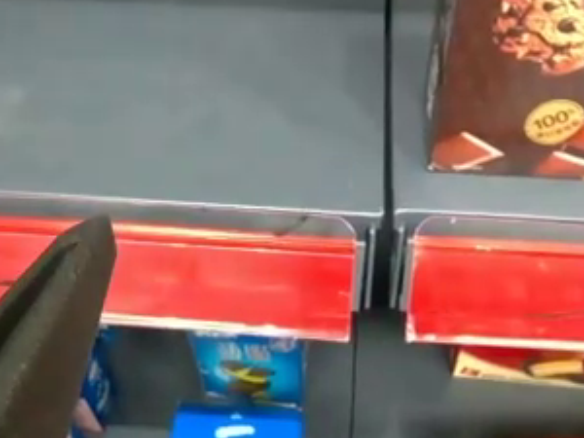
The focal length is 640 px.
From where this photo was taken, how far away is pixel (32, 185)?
9.5 inches
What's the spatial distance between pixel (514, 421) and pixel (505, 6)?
17.2 inches
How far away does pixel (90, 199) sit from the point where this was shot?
9.3 inches
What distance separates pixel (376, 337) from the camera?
23.1 inches
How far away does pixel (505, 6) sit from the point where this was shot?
7.3 inches
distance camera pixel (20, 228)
9.3 inches
